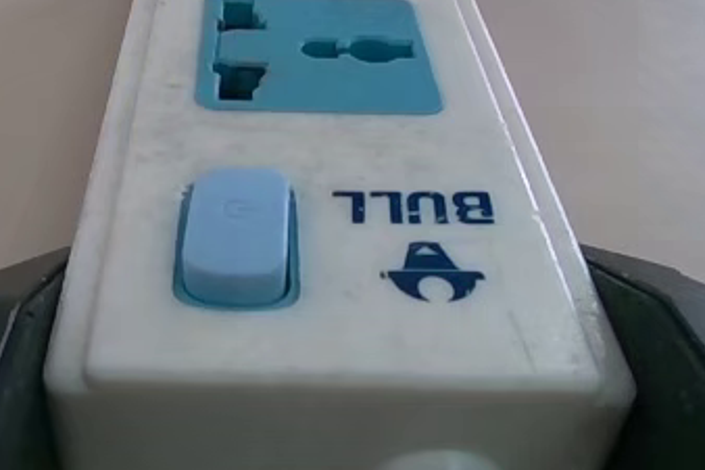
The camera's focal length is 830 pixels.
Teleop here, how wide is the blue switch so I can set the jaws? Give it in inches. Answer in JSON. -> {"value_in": 0.4}
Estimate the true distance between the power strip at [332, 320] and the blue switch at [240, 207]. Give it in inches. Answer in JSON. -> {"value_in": 0.6}
